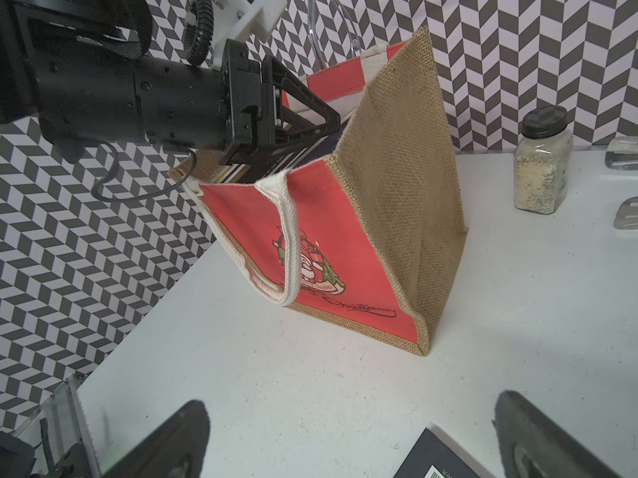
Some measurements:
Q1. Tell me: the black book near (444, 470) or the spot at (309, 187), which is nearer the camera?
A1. The spot at (309, 187).

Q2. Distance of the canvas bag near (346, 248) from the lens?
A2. 24.0 cm.

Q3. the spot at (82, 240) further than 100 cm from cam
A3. Nope.

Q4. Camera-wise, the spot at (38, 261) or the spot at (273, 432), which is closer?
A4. The spot at (273, 432).

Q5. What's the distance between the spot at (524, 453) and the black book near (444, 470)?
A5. 22.0 cm.

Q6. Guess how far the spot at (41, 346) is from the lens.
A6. 55.8 cm.

